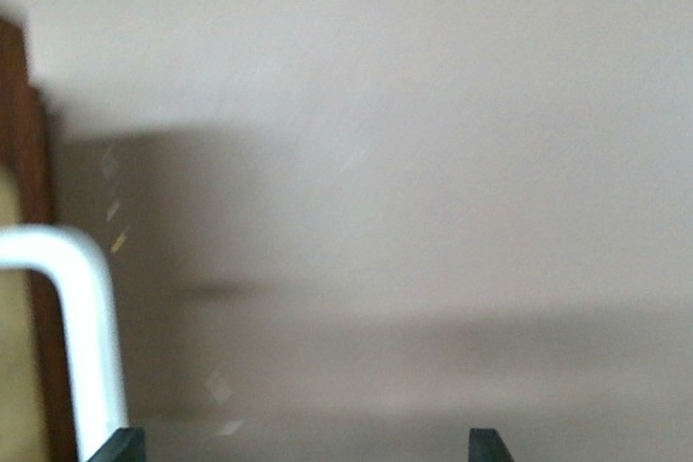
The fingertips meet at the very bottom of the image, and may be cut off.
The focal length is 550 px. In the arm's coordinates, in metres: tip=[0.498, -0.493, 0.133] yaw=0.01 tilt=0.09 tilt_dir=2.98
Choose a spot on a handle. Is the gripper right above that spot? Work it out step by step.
Handle: at (92, 342)
Spot straight below the gripper: (347, 325)
Gap right in the image ~ -0.062 m
Gap up in the image ~ 0.032 m (measured parallel to the ground, though from here the point appears below the landing spot)
Image right, in the arm's axes = (cos(yaw), sin(yaw)) = (cos(0.01), sin(0.01)) = (1.000, 0.010)
Image up, in the arm's axes = (-sin(yaw), cos(yaw)) = (-0.010, 1.000)
Move = gap right * image right + gap up * image up = -0.062 * (1.000, 0.010) + 0.032 * (-0.010, 1.000) = (-0.062, 0.031) m
Goal = tip + move = (0.498, -0.493) + (-0.062, 0.031) = (0.436, -0.462) m
Length of the move = sqrt((-0.062)**2 + 0.031**2) = 0.069 m
Lined up (within 0.02 m)? 0.069 >= 0.02, so no
